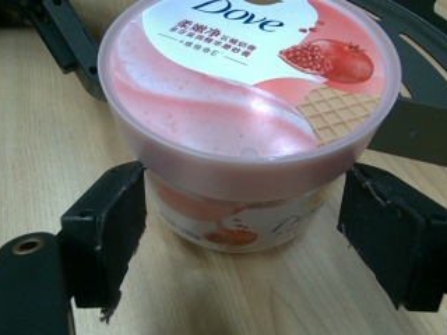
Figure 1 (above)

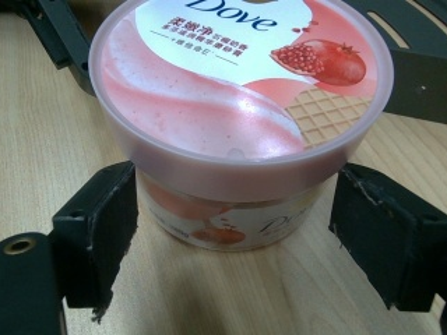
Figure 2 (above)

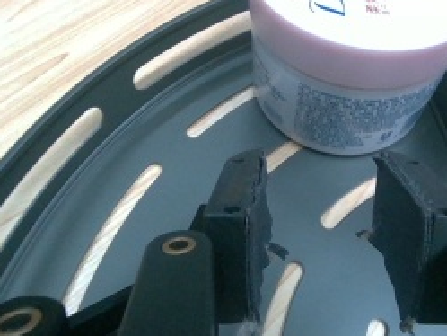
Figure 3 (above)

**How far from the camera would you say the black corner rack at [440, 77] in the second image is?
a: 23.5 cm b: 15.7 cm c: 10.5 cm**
b

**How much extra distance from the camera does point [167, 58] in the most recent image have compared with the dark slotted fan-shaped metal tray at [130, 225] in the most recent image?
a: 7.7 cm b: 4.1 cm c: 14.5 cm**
b

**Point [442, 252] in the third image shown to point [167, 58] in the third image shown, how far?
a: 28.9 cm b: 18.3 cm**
b

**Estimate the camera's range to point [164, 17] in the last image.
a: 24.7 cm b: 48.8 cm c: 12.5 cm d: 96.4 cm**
a

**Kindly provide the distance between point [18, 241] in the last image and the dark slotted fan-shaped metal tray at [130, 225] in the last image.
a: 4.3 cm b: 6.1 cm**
a

